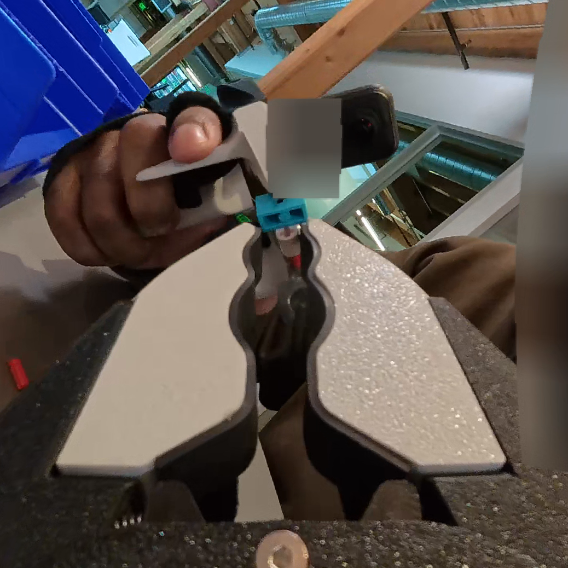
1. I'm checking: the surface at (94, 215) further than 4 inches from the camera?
Yes.
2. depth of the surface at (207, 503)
Around 10.3 inches.
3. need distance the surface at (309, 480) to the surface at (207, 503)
Around 4.4 inches.
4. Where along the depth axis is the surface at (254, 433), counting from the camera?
Around 3.1 inches.
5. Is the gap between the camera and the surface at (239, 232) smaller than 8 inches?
Yes.
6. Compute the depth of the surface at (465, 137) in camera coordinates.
Around 118.1 inches.
